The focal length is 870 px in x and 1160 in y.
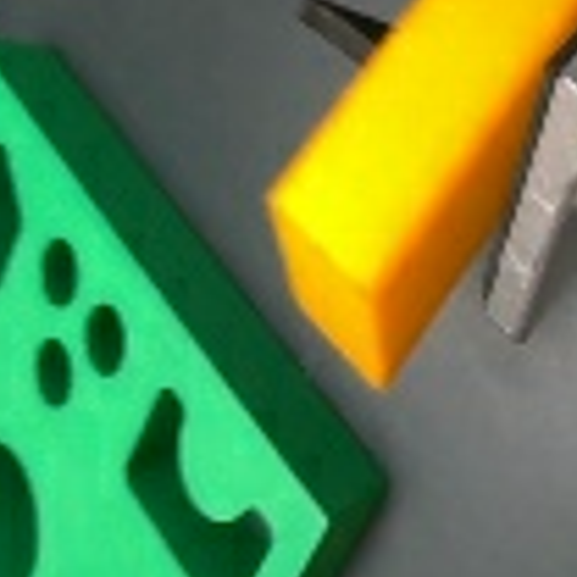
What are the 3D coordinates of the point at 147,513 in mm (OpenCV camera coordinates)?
(-55, 65, 339)

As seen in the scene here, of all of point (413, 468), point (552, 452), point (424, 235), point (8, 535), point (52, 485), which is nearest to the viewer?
point (424, 235)

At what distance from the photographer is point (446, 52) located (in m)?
0.20

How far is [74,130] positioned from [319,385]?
5.35 inches

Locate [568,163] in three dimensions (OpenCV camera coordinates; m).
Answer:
(0.035, -0.012, 0.111)

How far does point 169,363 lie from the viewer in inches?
12.92

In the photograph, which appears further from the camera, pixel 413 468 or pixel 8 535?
pixel 8 535

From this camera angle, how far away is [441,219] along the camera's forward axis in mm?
201

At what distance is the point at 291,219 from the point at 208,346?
131mm

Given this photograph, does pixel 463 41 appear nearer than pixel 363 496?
Yes

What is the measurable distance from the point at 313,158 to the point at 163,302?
0.14 m

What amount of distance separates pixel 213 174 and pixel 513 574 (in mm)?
170

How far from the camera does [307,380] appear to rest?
353 mm

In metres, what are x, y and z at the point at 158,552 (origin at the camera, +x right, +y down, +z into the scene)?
(-0.050, 0.076, 0.336)

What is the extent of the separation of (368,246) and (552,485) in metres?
0.15

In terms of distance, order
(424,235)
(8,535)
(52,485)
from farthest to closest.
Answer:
(8,535) > (52,485) > (424,235)

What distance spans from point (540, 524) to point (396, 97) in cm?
15.5

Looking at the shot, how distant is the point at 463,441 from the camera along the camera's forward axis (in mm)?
322

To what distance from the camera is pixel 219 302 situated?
35.2 cm

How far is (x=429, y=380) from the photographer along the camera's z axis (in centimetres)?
32.8

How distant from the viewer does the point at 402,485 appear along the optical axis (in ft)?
1.10

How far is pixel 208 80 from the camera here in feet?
1.22

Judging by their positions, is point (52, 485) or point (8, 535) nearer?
point (52, 485)
